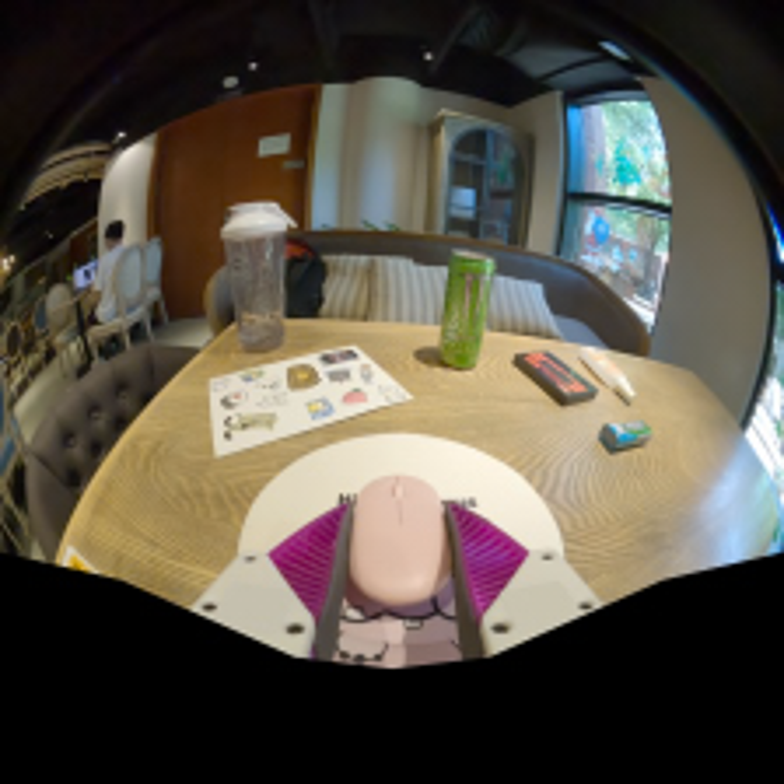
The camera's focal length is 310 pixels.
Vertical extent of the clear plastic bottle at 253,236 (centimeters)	21
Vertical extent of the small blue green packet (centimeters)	2
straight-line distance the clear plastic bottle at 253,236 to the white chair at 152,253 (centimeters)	276
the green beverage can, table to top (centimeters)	15
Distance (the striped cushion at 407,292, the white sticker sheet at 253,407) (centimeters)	91
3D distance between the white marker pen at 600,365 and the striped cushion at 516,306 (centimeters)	79
